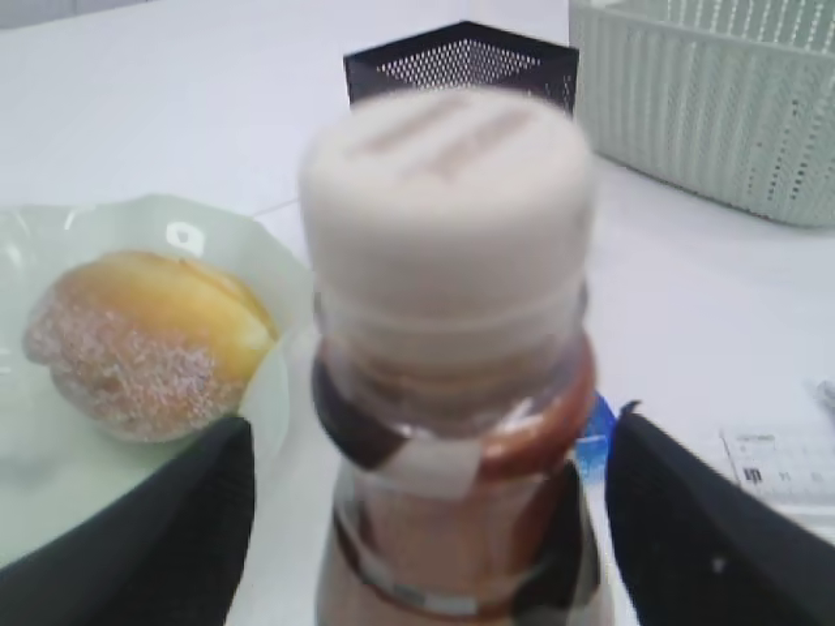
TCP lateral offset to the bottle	Right: 0.3 cm
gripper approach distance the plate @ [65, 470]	10.1 cm
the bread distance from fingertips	12.5 cm
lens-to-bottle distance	7.3 cm
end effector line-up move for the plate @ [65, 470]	Left: 13.5 cm; down: 7.7 cm
